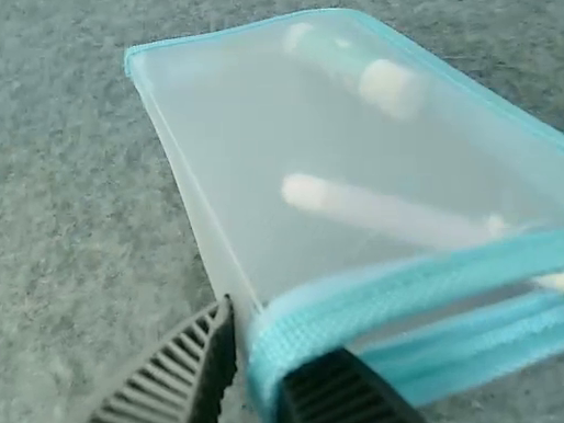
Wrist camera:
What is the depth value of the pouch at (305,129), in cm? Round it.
22
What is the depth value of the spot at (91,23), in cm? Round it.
30
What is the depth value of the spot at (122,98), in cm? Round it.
26
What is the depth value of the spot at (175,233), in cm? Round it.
21
